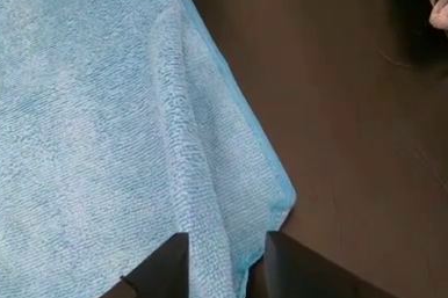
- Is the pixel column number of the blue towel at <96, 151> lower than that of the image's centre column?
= yes
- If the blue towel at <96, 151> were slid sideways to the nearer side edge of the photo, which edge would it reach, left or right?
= left
